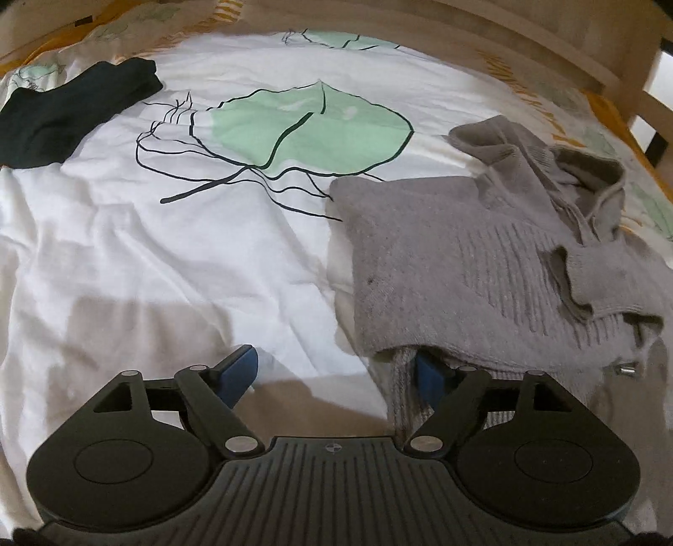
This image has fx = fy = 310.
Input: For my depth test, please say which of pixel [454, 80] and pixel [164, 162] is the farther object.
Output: pixel [454, 80]
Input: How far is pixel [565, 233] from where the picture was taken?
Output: 8.5 inches
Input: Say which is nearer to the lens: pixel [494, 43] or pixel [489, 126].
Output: pixel [489, 126]
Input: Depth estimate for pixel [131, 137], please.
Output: 9.3 inches
